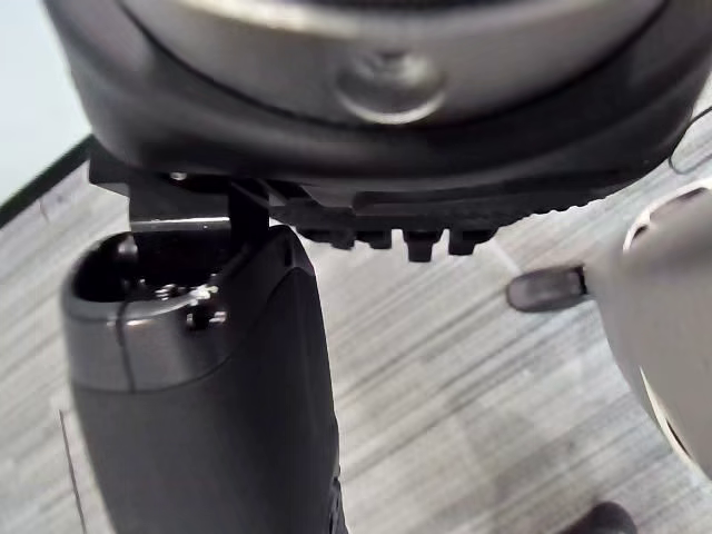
**What's the length of the vector from pixel <503, 413> to pixel <592, 434>? (in centimetres) Roughly is fine.**
13 centimeters

**Pixel <13, 372> and pixel <574, 53>: distance? (in centimetres) Roughly is fine.**
128 centimeters

**Pixel <503, 413> is how far from the camera? (in centimetres) Roughly is fine.**
55 centimeters

**In this image, which is closer: pixel <138, 194> or pixel <59, 247>?**
pixel <138, 194>

**Say which is nearer to the lens: pixel <284, 184> or pixel <592, 434>.**
pixel <284, 184>

**distance camera pixel <574, 53>
(in centimetres) Roughly is fine.**
4 centimeters

